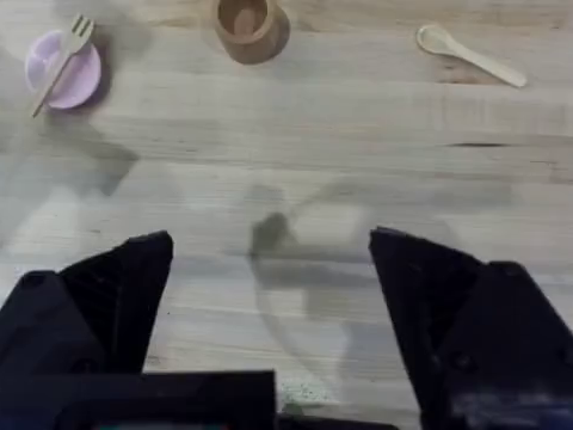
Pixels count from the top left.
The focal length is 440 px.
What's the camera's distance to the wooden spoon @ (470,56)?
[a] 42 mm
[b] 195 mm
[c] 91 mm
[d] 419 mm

[d] 419 mm

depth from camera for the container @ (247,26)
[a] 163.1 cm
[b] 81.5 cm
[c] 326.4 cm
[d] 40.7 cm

[d] 40.7 cm

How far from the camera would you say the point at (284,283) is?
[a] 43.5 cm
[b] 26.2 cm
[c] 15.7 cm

[a] 43.5 cm

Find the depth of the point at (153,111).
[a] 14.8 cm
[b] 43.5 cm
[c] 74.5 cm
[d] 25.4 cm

[b] 43.5 cm

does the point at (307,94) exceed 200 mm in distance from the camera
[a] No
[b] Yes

[b] Yes

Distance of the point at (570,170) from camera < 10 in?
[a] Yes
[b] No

[b] No

